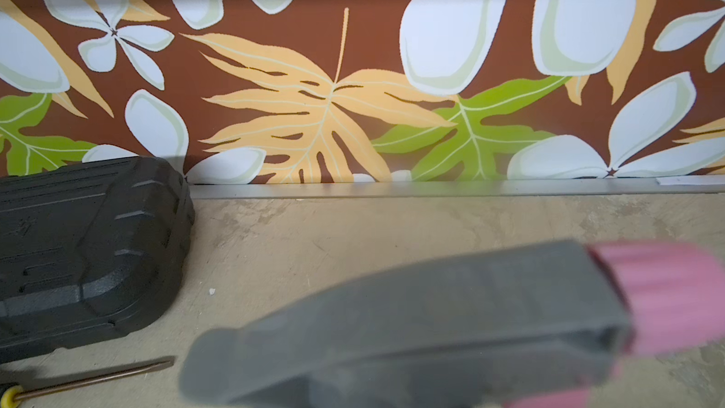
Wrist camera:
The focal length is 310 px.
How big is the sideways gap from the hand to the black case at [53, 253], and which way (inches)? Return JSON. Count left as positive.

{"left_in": 8.4}

